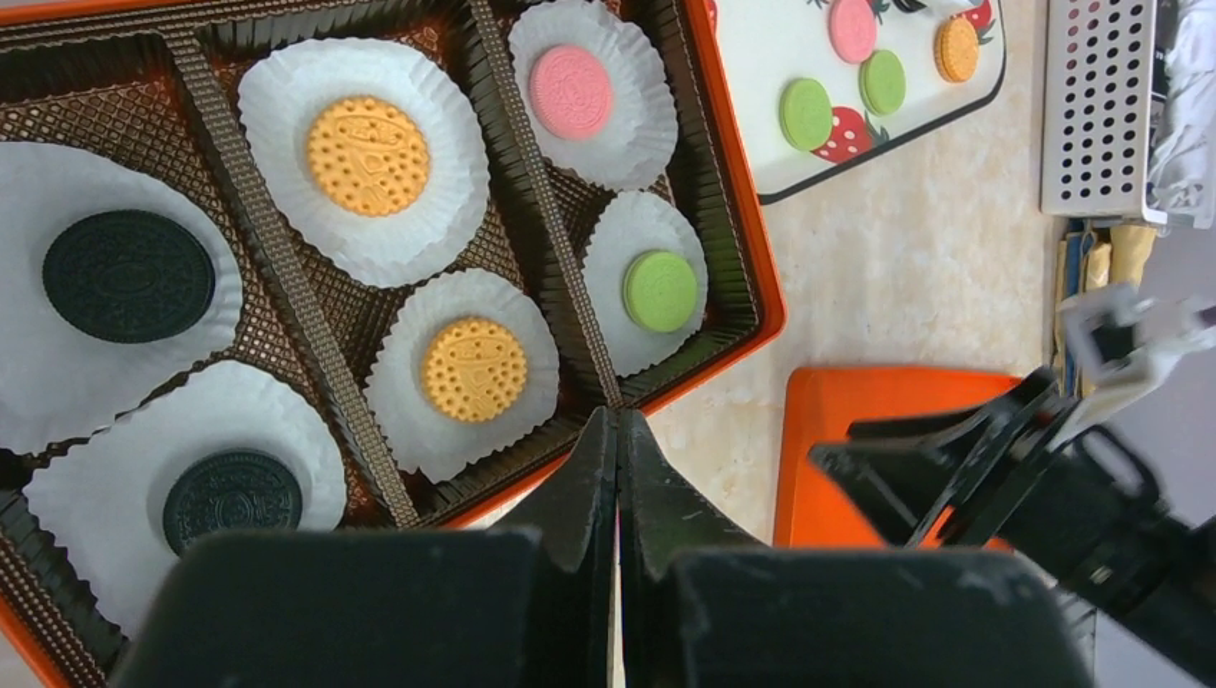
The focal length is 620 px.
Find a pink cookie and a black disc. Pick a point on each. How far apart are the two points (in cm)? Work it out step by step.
Pink cookie: pixel (571, 85), depth ≈ 30.6 cm
Black disc: pixel (128, 273), depth ≈ 21.3 cm
Difference across the image ≈ 18.0 cm
Depth difference = 30.6 - 21.3 = 9.3 cm
Distance = sqrt(difference across the image^2 + depth difference^2) = sqrt(18.0^2 + 9.3^2) = 20.3 cm
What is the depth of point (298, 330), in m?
0.22
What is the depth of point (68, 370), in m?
0.21
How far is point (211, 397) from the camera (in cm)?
23.0
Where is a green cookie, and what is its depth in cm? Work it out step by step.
Position in the image: (660, 280)
Opposite edges: (659, 251), (659, 331)
Size in the image = 331 - 251 = 80 px
Real size ≈ 4.4 cm
Depth = focal length * real size / size in the image = 620 * 4.4 / 80 = 34.1 cm
